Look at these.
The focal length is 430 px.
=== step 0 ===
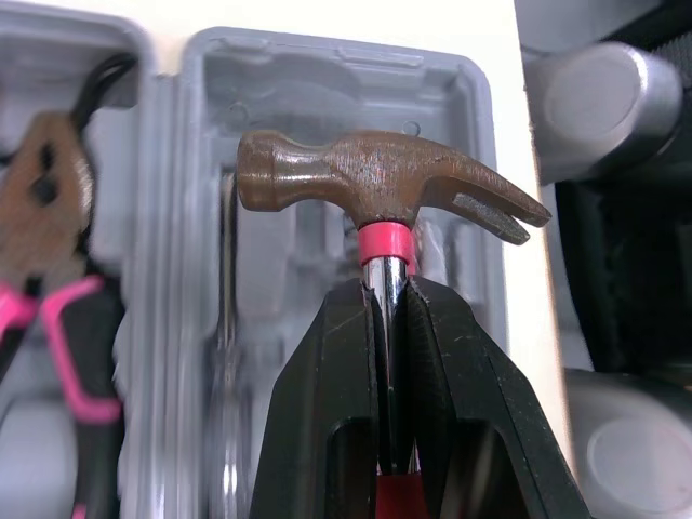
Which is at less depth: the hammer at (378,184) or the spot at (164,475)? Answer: hammer at (378,184)
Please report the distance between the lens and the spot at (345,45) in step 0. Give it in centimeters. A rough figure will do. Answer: 16
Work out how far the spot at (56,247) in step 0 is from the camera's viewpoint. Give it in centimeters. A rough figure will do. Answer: 13
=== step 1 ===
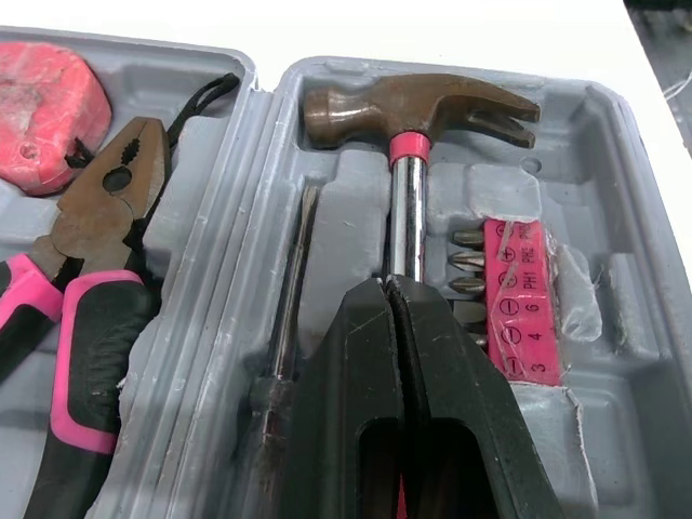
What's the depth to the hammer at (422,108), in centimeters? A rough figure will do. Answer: 13
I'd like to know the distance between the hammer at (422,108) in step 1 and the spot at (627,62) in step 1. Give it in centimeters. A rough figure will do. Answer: 11
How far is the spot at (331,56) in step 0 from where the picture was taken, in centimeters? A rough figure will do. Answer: 16
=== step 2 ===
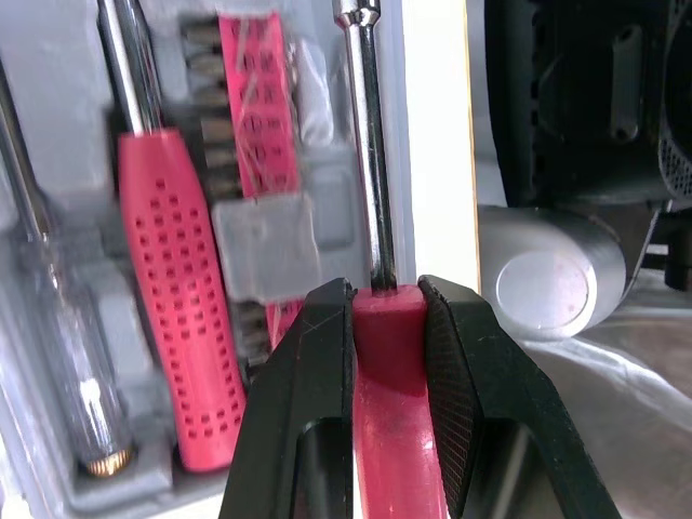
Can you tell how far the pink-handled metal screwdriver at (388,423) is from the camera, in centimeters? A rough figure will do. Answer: 9
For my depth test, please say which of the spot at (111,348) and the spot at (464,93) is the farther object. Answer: spot at (464,93)
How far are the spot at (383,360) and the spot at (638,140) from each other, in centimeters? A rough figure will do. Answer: 22
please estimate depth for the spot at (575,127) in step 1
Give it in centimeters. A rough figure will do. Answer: 14
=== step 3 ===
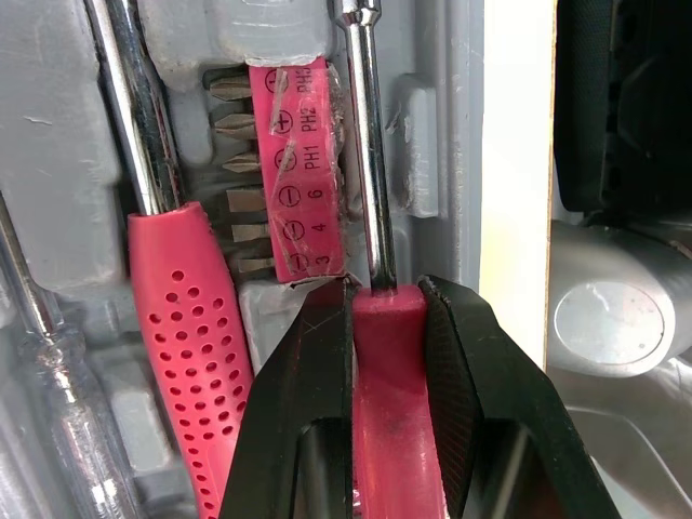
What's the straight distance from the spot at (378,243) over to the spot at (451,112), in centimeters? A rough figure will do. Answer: 4
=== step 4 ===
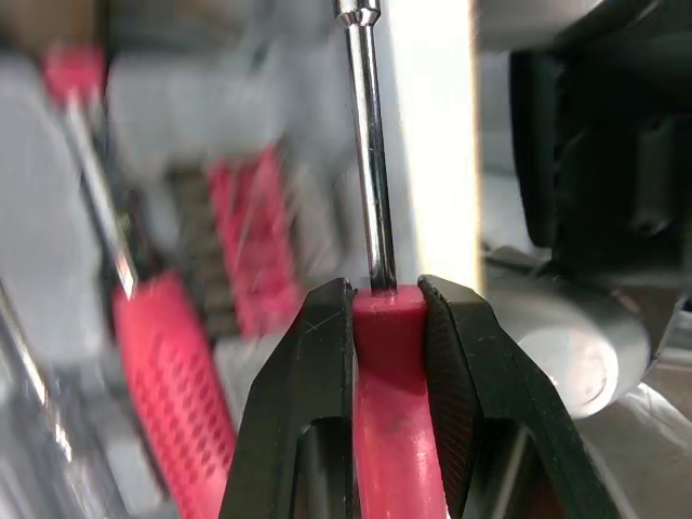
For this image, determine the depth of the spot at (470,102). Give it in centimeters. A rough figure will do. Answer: 14
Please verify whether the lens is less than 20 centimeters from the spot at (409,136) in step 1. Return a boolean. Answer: true
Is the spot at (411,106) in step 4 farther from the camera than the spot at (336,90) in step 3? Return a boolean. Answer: true
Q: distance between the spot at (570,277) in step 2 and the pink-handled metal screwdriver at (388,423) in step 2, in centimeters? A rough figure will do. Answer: 22
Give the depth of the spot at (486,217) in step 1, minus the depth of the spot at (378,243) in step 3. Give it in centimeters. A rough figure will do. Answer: 3
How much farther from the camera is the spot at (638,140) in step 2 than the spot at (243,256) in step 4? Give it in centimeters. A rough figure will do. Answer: 12
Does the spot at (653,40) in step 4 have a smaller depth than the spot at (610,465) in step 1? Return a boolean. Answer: false
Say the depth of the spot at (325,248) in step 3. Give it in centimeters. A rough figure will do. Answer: 10
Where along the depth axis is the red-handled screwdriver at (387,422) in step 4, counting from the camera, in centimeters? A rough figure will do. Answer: 9
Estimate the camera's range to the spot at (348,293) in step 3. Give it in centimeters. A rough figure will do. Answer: 9
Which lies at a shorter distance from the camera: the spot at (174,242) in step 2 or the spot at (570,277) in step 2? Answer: spot at (174,242) in step 2
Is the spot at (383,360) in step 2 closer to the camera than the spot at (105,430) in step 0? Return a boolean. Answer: true
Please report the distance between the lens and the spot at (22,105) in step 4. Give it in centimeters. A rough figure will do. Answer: 9
